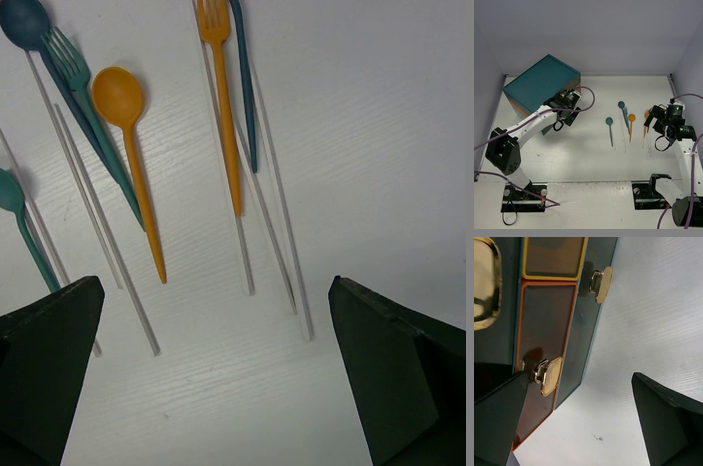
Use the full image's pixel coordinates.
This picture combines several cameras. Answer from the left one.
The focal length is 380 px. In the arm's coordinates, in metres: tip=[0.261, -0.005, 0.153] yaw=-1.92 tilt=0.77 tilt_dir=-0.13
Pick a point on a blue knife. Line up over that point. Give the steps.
Blue knife: at (246, 87)
Going straight down, the gripper lands at: (259, 236)
Error right in the picture ≈ -0.009 m
Error up in the picture ≈ 0.112 m
Picture right, in the arm's axes = (cos(yaw), sin(yaw)) = (cos(-1.92), sin(-1.92)) = (-0.342, -0.940)
Picture up, in the arm's axes = (-sin(yaw), cos(yaw)) = (0.940, -0.342)
Move = error right × picture right + error up × picture up = -0.009 × (-0.342, -0.940) + 0.112 × (0.940, -0.342) = (0.108, -0.030) m
Target = tip + move = (0.261, -0.005) + (0.108, -0.030) = (0.369, -0.035) m
Distance to move = √(0.108² + (-0.030)²) = 0.112 m
Lined up before the move (within 0.02 m)? 0.112 ≥ 0.02, so no
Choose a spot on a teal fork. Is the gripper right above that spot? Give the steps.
Teal fork: at (71, 63)
Going straight down, the gripper lands at: (259, 236)
Error right in the picture ≈ -0.155 m
Error up in the picture ≈ 0.143 m
Picture right, in the arm's axes = (cos(yaw), sin(yaw)) = (cos(-1.92), sin(-1.92)) = (-0.342, -0.940)
Picture up, in the arm's axes = (-sin(yaw), cos(yaw)) = (0.940, -0.342)
Move = error right × picture right + error up × picture up = -0.155 × (-0.342, -0.940) + 0.143 × (0.940, -0.342) = (0.187, 0.097) m
Target = tip + move = (0.261, -0.005) + (0.187, 0.097) = (0.448, 0.092) m
Distance to move = √(0.187² + 0.097²) = 0.211 m
Lined up (within 0.02 m)? 0.211 ≥ 0.02, so no
